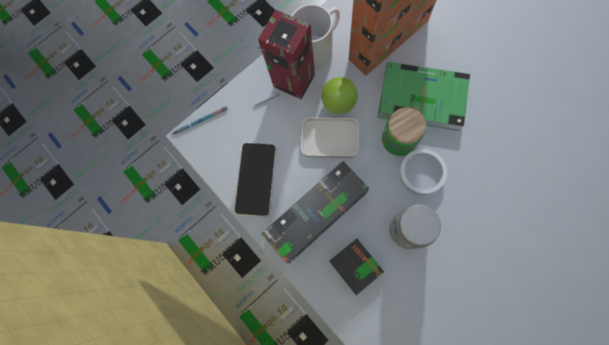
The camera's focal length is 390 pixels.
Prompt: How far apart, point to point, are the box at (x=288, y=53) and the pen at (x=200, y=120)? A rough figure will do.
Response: approx. 0.28 m

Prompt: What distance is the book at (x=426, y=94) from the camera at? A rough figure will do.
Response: approx. 0.82 m

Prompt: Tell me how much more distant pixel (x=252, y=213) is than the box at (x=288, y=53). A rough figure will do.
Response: approx. 0.12 m

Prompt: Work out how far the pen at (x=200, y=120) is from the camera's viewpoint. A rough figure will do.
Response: approx. 0.87 m

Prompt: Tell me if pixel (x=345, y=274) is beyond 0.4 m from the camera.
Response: yes

